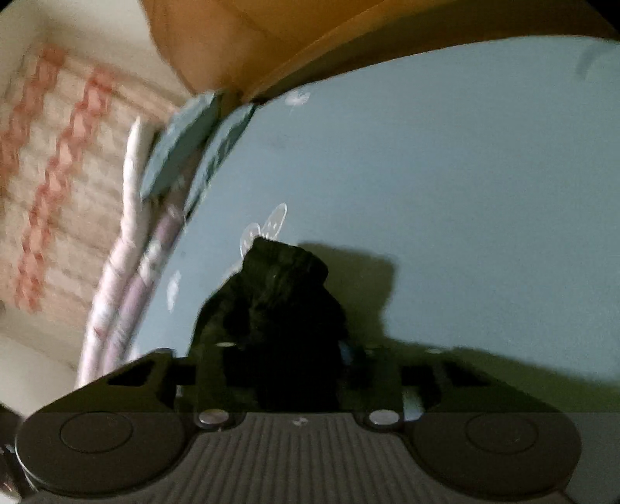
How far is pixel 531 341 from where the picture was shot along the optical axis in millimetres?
80

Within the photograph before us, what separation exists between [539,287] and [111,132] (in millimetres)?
2605

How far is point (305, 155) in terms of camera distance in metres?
0.324

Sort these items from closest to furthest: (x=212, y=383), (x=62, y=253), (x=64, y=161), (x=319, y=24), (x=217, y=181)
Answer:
(x=212, y=383) < (x=319, y=24) < (x=217, y=181) < (x=64, y=161) < (x=62, y=253)

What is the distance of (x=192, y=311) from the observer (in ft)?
1.381

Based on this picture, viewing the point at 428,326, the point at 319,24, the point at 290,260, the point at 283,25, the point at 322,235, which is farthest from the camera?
the point at 283,25

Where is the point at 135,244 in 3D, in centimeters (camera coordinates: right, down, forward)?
(-58.5, -8.3, 89.4)

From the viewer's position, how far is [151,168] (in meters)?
0.788

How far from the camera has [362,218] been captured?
19.3cm

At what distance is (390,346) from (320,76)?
461 mm

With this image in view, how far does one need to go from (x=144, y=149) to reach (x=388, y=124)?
84.6 cm

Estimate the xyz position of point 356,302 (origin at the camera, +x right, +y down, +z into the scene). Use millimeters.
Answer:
(32, 20, 166)

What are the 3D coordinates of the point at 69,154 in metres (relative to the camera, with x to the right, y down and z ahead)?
(-1.941, -0.946, 1.685)

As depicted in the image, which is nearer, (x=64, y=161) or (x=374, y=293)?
(x=374, y=293)

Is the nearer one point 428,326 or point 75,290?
point 428,326

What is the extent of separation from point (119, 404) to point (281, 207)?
0.278 metres

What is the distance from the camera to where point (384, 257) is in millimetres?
163

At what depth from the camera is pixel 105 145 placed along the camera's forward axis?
5.928 feet

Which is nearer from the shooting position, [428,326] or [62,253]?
[428,326]

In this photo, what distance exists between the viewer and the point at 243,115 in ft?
2.612

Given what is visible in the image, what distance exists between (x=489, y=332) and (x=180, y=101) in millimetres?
2501

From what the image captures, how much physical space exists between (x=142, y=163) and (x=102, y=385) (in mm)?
934

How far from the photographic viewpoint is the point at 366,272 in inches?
6.66
